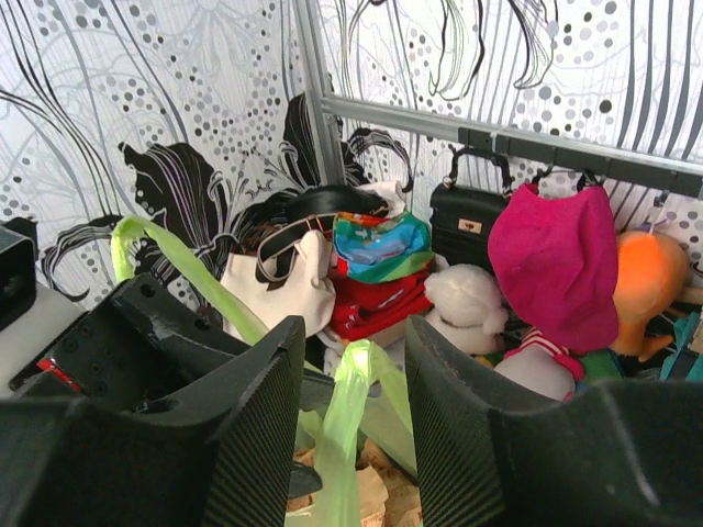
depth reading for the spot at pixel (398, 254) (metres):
0.86
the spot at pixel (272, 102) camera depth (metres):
0.88
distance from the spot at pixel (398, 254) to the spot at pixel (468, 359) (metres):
0.77
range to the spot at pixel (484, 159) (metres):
0.68
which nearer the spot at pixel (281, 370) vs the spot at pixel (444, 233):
spot at pixel (281, 370)
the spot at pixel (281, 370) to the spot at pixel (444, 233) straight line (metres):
0.68
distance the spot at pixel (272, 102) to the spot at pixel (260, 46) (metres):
0.11
